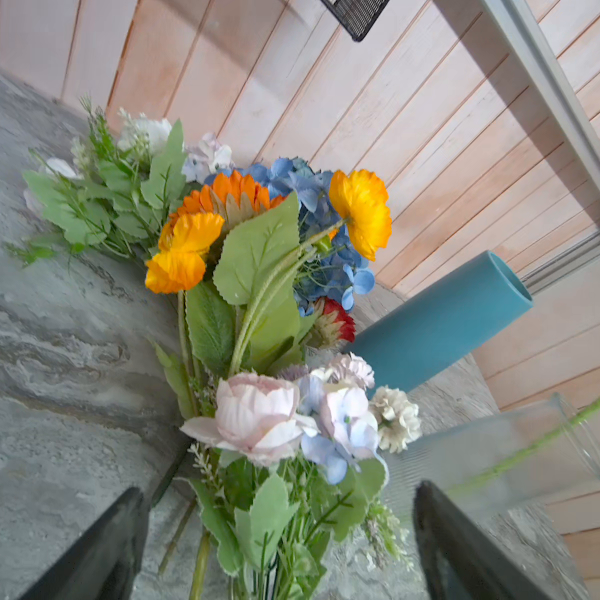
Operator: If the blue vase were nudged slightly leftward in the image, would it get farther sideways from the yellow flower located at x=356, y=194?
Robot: no
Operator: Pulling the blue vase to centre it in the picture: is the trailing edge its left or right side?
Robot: right
